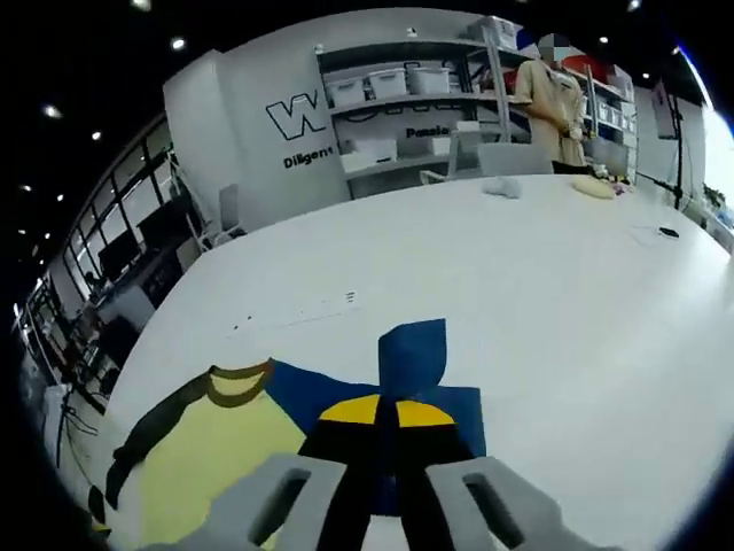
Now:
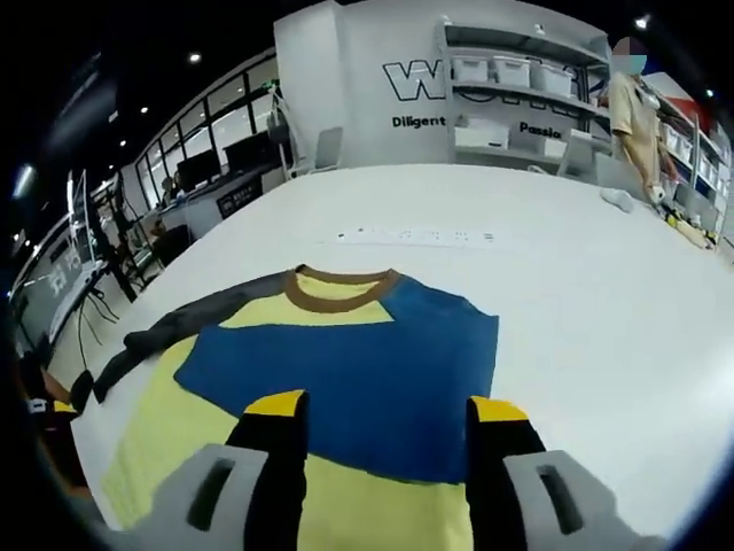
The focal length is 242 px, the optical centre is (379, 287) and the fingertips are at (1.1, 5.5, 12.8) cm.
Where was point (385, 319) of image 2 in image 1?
[272, 404]
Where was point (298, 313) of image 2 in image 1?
[218, 410]
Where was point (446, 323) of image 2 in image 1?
[313, 398]
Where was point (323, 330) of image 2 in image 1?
[237, 421]
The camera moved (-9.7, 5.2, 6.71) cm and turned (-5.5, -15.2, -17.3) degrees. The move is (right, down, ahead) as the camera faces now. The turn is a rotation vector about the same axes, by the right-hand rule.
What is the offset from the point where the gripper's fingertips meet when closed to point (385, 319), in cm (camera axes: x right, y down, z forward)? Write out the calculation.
Match in image 1: (272, 404)
Lens distortion: too large to triangulate
Estimated depth ≈ 22.2 cm
Right of the camera = (x − centre x) × depth ÷ focal length = (385 − 379) × 22.2 ÷ 242 = 0.6 cm
Down from the camera = (y − centre y) × depth ÷ focal length = (319 − 287) × 22.2 ÷ 242 = 2.9 cm
Offset = (right, down, depth) − fingertips = (0.6, 2.9, 22.2) − (1.1, 5.5, 12.8) = (-0.5, -2.6, 9.4) cm
Between the fingers? no
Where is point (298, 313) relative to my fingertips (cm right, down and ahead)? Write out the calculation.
Match in image 1: (218, 410)
Lens distortion: too large to triangulate
Estimated depth ≈ 24.1 cm
Right of the camera ≈ -8.4 cm
Down from the camera ≈ 2.8 cm
Offset = (right, down, depth) − fingertips = (-8.4, 2.8, 24.1) − (1.1, 5.5, 12.8) = (-9.5, -2.7, 11.3) cm
Between the fingers? no
